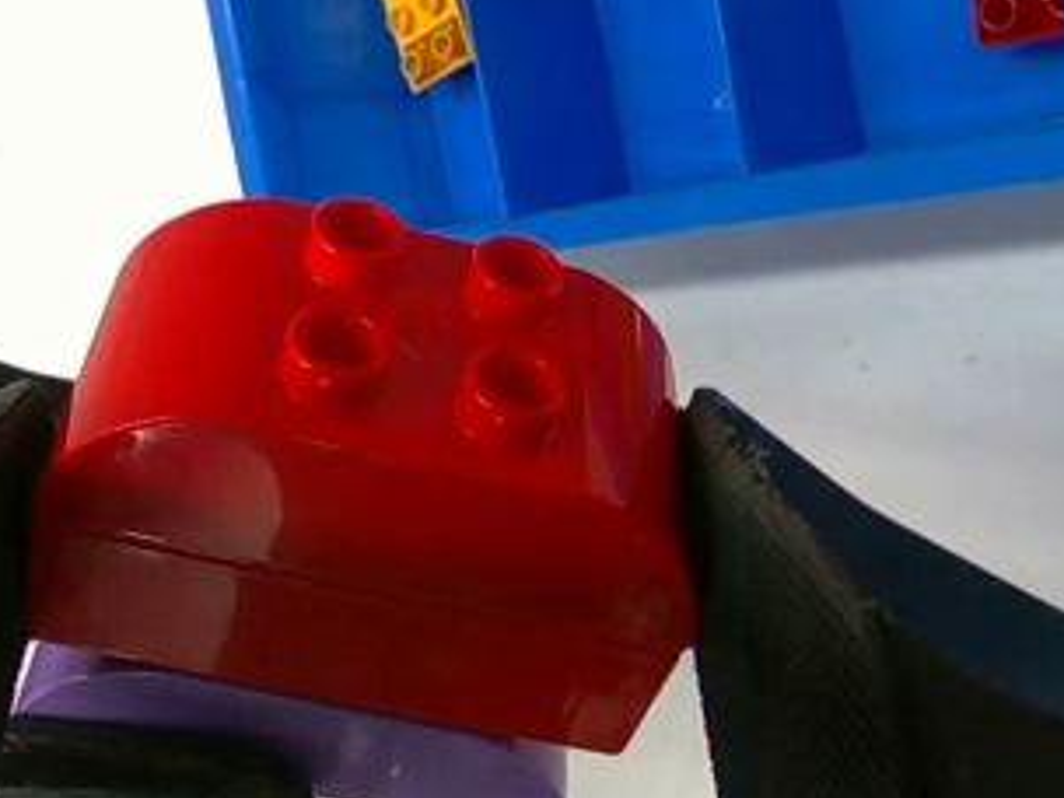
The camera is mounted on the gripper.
Would cropping away the right half of the photo leave the large red lego at x=358, y=474 in it? Return JSON.
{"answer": "yes"}

If the large red lego at x=358, y=474 were slid sideways to the farther side edge of the photo, which edge would it reach, left or right? Return JSON.
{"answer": "right"}

